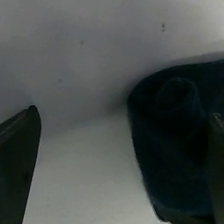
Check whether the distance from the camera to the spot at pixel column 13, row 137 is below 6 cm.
no
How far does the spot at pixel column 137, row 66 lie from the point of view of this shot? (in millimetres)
164
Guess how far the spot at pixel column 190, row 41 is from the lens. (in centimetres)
16.9
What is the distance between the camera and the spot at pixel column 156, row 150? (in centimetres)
16.6
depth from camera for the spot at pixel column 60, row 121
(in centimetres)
16.3
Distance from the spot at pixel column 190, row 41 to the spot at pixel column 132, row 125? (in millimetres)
45
